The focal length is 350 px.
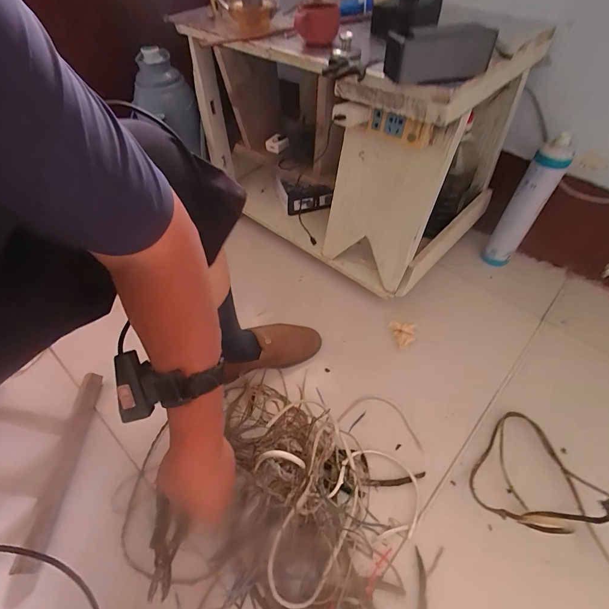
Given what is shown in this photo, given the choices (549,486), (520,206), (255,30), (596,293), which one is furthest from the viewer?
(596,293)

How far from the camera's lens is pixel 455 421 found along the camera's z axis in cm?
63.6

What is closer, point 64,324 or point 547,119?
point 64,324

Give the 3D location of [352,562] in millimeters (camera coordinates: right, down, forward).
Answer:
(70, 382, 510)

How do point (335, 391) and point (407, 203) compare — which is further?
point (335, 391)

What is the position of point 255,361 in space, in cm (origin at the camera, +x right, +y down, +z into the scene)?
(-9.6, 11.0, 66.6)

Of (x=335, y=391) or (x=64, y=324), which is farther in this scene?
(x=335, y=391)

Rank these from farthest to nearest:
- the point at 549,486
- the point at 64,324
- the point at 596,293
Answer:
the point at 596,293
the point at 549,486
the point at 64,324

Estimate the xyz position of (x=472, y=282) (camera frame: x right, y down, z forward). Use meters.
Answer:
(0.399, -0.052, 0.834)

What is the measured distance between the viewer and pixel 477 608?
19.19 inches

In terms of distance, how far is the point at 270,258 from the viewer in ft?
2.91

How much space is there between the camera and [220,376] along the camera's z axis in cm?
34.2

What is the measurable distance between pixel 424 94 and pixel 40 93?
436 mm

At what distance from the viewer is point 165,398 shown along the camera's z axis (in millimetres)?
331

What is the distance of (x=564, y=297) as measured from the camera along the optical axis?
80.2 cm

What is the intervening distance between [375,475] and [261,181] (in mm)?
766

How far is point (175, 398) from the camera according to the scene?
329mm

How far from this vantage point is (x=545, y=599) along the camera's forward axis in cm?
49.0

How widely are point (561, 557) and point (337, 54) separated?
2.702 feet

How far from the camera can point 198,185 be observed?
0.39 metres

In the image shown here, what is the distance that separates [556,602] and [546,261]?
680 millimetres

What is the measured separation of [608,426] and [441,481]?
12.69 inches

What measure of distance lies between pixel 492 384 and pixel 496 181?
47.9cm
